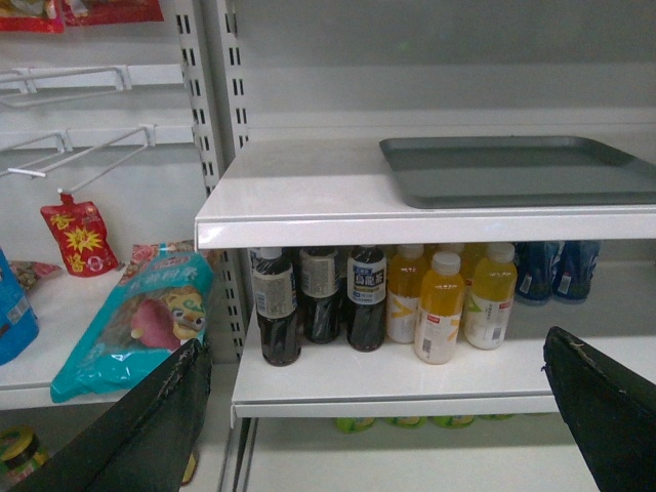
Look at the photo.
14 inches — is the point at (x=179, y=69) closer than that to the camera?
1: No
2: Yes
1
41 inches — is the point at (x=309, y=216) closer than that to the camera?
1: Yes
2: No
1
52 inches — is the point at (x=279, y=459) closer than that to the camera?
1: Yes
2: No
1
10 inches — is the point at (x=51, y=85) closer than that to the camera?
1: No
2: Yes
1
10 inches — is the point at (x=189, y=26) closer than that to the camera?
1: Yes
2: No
2
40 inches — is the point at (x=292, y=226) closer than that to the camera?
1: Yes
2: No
1
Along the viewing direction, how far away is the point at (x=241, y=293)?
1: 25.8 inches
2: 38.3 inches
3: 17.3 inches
2
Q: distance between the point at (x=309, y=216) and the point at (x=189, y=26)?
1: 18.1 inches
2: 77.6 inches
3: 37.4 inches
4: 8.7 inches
1
